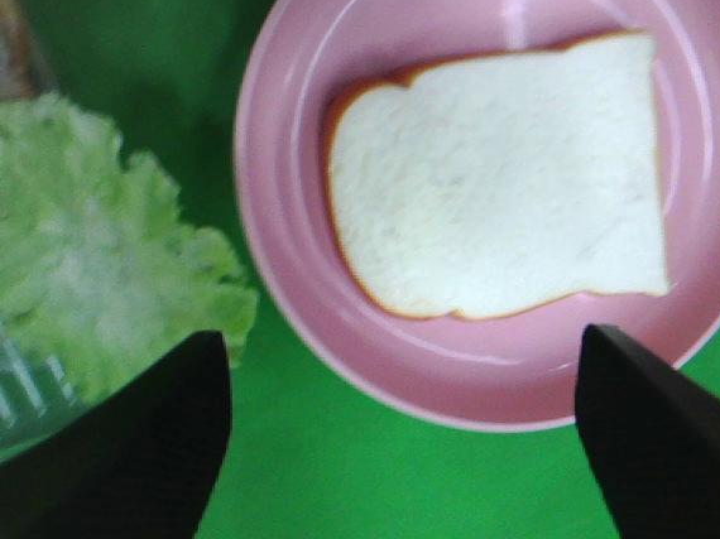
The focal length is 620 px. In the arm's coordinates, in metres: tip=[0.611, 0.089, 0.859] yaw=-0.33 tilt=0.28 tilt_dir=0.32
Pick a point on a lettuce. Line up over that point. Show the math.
Lettuce: at (108, 279)
Going straight down, the gripper lands at: (326, 235)
Error right in the image ~ -0.067 m
Error up in the image ~ -0.002 m
Image right, in the arm's axes = (cos(yaw), sin(yaw)) = (cos(-0.33), sin(-0.33)) = (0.946, -0.324)
Image up, in the arm's axes = (-sin(yaw), cos(yaw)) = (0.324, 0.946)
Move = error right * image right + error up * image up = -0.067 * (0.946, -0.324) + (-0.002) * (0.324, 0.946) = (-0.064, 0.020) m
Goal = tip + move = (0.611, 0.089) + (-0.064, 0.020) = (0.547, 0.109) m
Distance to move = sqrt((-0.064)**2 + 0.020**2) = 0.067 m
Lined up before the move (within 0.02 m)? 0.067 >= 0.02, so no
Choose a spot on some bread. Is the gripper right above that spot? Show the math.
Bread: at (493, 179)
Going straight down, the gripper lands at: (326, 235)
Error right in the image ~ 0.059 m
Error up in the image ~ 0.022 m
Image right, in the arm's axes = (cos(yaw), sin(yaw)) = (cos(-0.33), sin(-0.33)) = (0.946, -0.324)
Image up, in the arm's axes = (-sin(yaw), cos(yaw)) = (0.324, 0.946)
Move = error right * image right + error up * image up = 0.059 * (0.946, -0.324) + 0.022 * (0.324, 0.946) = (0.063, 0.002) m
Goal = tip + move = (0.611, 0.089) + (0.063, 0.002) = (0.674, 0.091) m
Distance to move = sqrt(0.063**2 + 0.002**2) = 0.063 m
Lined up (within 0.02 m)? 0.063 >= 0.02, so no
